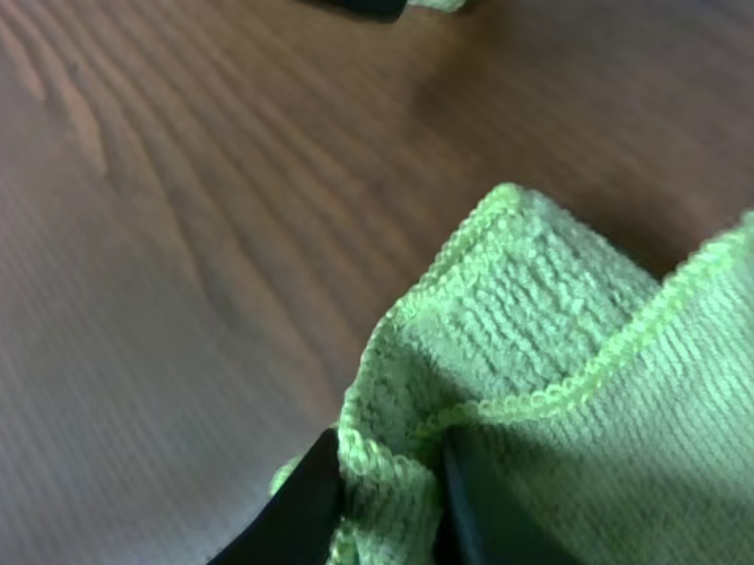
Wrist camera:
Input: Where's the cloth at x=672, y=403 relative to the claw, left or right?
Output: right
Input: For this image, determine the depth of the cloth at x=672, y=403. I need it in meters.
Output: 0.119
